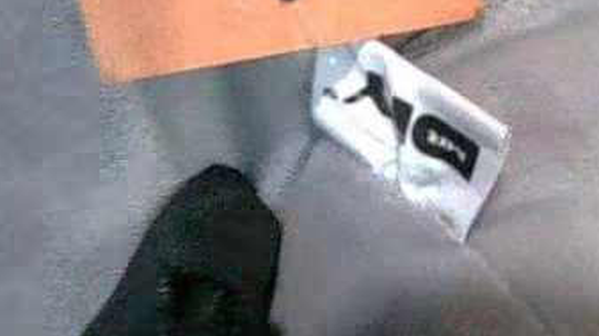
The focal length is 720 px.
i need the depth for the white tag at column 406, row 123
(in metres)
It's about 0.103 metres away.

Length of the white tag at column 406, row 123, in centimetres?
I'd say 3.0 centimetres.

